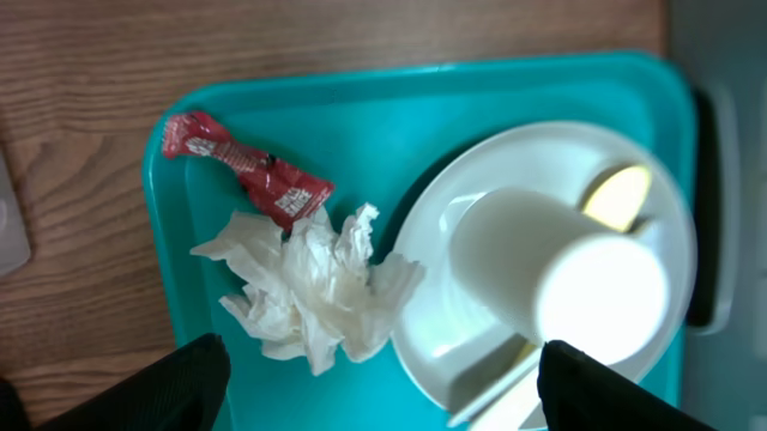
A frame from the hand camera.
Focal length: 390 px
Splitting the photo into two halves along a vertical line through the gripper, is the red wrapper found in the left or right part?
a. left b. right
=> a.
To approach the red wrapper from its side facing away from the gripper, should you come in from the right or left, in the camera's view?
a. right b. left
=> b.
